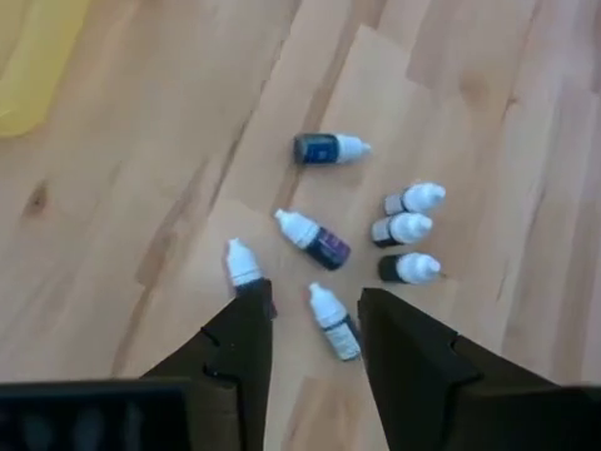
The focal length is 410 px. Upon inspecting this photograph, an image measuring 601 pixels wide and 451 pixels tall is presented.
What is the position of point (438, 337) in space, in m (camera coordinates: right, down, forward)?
(0.025, 0.021, 0.075)

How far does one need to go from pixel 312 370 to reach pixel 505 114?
242mm

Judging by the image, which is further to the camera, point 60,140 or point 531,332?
point 531,332

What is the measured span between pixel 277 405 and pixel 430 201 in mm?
147

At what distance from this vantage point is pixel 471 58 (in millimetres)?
315

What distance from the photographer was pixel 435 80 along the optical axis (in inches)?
11.84

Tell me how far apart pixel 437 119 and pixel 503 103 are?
6.6 centimetres

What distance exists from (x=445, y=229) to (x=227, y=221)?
5.96 inches

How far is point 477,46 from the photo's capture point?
0.319 metres

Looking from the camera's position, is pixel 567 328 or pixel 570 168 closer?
pixel 567 328

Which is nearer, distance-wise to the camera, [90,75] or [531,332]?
[90,75]

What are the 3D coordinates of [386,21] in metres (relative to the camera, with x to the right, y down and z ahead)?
(0.061, -0.146, 0.293)

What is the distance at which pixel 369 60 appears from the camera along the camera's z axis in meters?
0.284

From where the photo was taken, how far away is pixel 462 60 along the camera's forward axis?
12.28 inches

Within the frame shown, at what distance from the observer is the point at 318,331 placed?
0.245 m

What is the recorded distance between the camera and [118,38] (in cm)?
22.9

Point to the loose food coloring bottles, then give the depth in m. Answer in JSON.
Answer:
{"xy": [316, 238], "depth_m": 0.235}

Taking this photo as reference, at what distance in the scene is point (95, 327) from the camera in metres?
0.206
